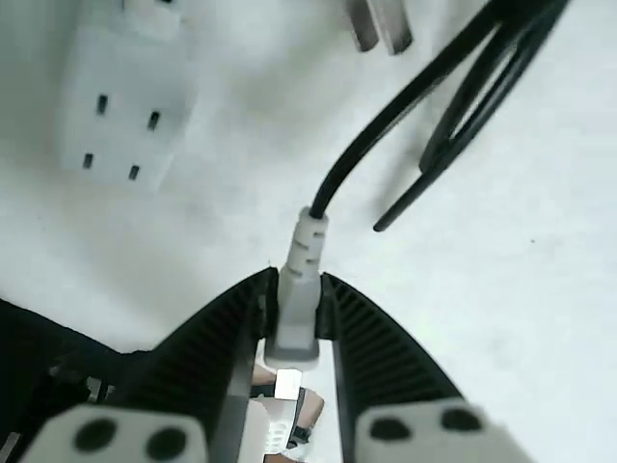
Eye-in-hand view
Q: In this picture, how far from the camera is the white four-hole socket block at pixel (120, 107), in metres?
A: 0.105
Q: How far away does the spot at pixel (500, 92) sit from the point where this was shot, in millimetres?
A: 104
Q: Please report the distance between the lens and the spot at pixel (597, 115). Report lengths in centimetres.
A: 11.3
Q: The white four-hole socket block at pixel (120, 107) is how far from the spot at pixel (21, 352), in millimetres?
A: 180
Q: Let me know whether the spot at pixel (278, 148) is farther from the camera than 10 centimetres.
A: yes
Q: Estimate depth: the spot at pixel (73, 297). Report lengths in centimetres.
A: 21.2
